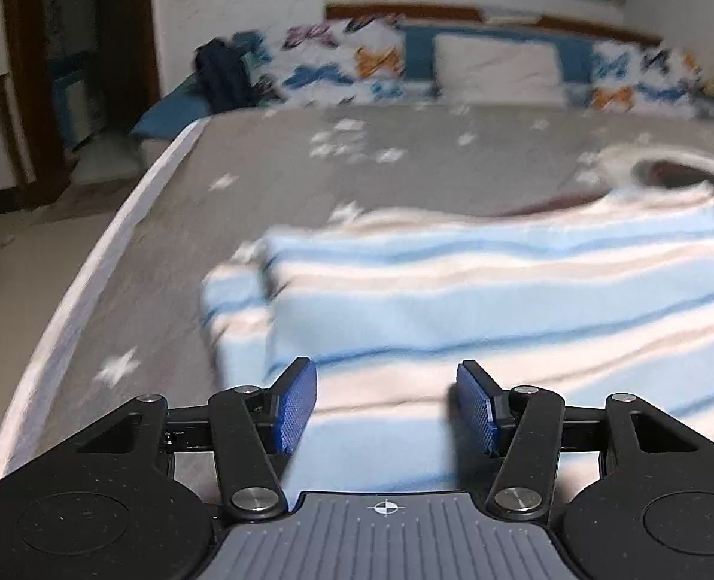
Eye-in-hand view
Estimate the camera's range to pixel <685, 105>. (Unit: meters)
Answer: about 1.563 meters
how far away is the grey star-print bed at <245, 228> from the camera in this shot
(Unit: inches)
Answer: about 11.9 inches
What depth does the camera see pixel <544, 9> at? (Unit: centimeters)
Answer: about 221.0 centimeters
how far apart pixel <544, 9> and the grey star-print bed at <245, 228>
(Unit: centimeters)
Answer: about 283.4 centimeters
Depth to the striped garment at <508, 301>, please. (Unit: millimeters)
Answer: about 202 millimeters
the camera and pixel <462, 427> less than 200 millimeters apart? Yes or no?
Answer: yes
